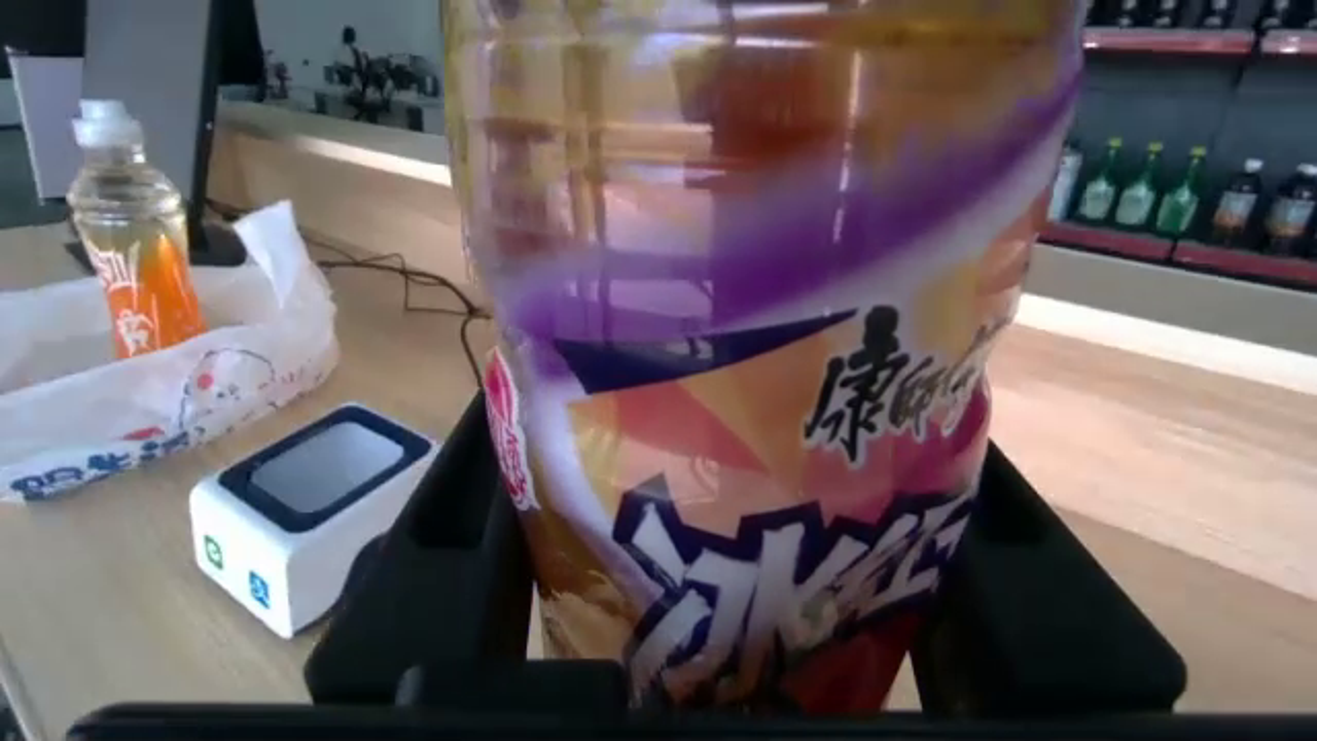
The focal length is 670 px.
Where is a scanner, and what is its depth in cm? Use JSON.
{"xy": [322, 511], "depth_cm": 33.5}
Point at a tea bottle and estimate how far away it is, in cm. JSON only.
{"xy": [760, 353], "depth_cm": 6.0}
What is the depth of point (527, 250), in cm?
6.2
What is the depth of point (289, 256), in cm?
52.9
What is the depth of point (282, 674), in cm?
32.0
